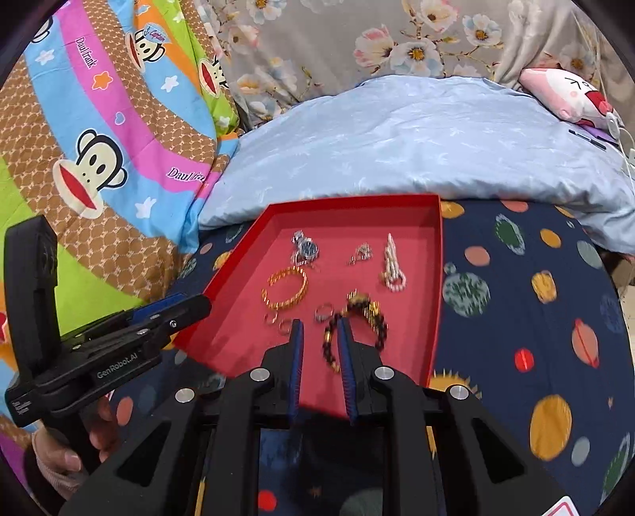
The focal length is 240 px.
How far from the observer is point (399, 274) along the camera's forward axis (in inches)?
9.70

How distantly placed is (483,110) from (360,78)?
56.0 centimetres

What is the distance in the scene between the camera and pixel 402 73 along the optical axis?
29.09 inches

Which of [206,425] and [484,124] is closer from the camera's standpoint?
[206,425]

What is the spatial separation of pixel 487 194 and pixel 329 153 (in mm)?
307

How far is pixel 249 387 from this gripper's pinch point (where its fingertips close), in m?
0.06

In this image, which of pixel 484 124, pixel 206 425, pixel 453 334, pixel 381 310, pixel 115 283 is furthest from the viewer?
pixel 484 124

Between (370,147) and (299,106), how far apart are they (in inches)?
25.38

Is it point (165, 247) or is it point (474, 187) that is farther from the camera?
point (165, 247)

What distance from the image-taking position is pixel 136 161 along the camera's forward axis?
448 millimetres

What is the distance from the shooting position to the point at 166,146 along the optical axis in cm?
52.7

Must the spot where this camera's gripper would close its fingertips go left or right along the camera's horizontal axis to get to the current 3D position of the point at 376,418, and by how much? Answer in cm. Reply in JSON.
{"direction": "right", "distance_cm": 1.7}

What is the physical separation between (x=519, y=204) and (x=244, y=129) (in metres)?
1.03

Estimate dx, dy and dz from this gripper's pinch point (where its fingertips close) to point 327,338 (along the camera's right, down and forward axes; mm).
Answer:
(7, 29, 91)

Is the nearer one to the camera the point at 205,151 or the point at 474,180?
the point at 474,180

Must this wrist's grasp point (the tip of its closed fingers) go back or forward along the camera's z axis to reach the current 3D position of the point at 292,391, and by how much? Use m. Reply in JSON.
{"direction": "back", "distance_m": 0.055}

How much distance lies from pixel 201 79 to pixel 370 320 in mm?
1011

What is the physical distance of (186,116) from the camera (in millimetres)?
567

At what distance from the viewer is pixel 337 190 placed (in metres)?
0.34

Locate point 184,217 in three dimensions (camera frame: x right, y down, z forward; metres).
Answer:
(-0.265, -0.098, 0.426)

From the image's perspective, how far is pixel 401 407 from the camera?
60 millimetres

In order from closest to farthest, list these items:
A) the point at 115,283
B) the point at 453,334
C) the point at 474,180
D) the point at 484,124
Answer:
the point at 453,334 → the point at 474,180 → the point at 115,283 → the point at 484,124

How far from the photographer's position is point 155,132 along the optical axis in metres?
0.50

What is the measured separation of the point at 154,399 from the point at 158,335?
20.9 cm

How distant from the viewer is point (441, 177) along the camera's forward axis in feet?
0.97

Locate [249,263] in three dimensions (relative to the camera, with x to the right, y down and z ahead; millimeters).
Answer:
(-94, -5, 323)

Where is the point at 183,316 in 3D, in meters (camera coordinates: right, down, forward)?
(-0.090, 0.033, 0.144)
